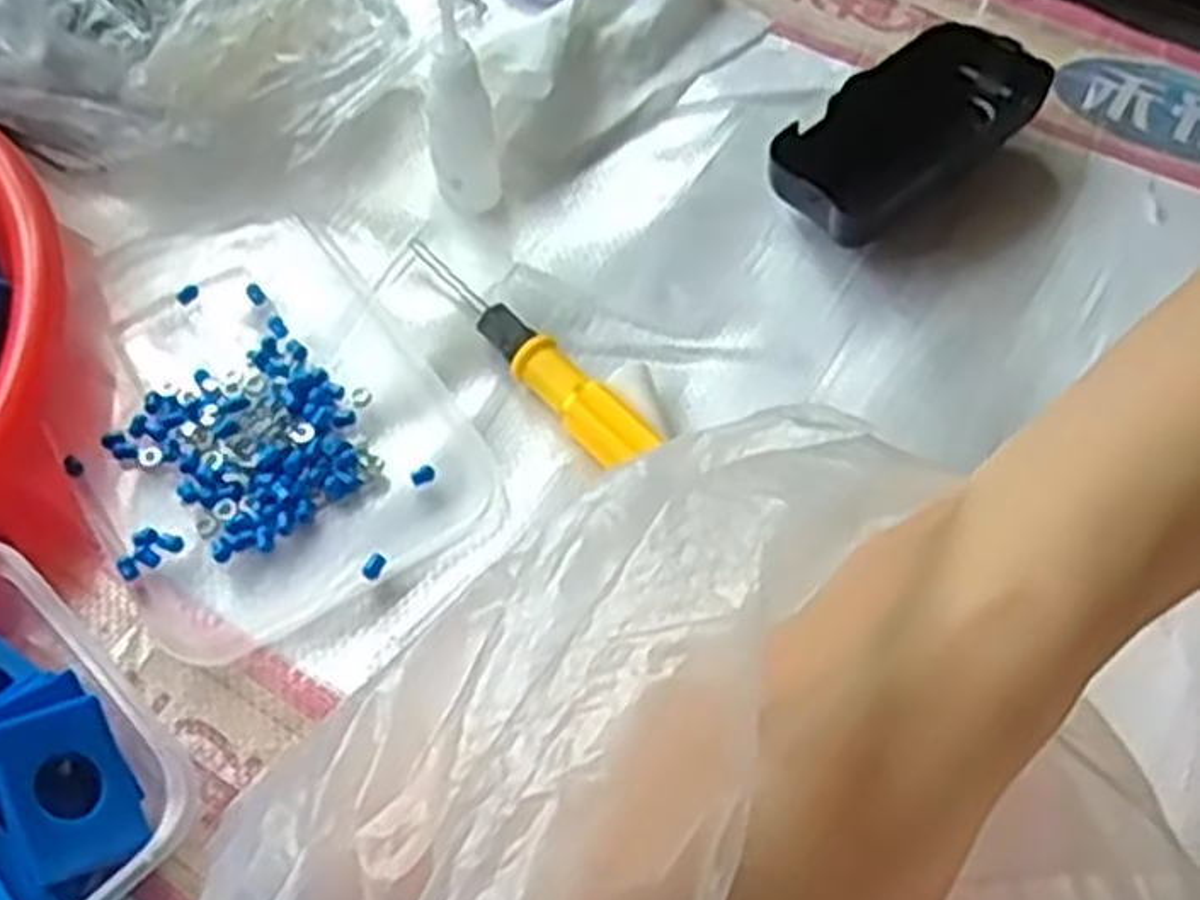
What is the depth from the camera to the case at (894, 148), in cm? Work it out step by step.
Opposite edges: (793, 208), (1021, 44)
True span parallel to the image plane ≈ 10.2 cm
Span in the image = √((1021 - 793)² + (208 - 44)²) = 281 px
Focal length ≈ 1240 px
Distance = focal length · true span / span in the image = 1240 · 10.2 / 281 = 45.0 cm
